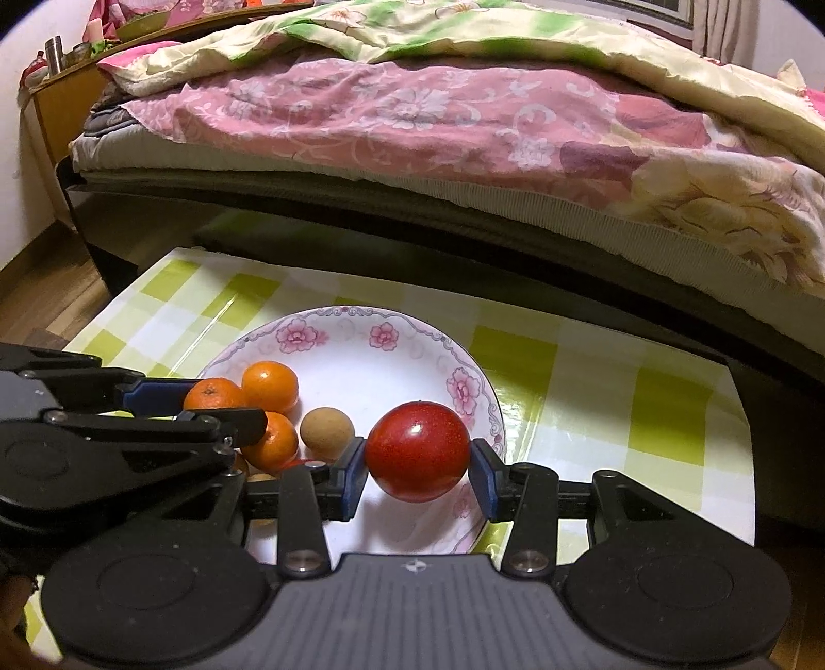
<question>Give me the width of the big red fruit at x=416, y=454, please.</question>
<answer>Approx. 37 millimeters.</answer>
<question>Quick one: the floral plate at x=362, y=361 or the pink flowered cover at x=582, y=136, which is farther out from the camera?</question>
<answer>The floral plate.</answer>
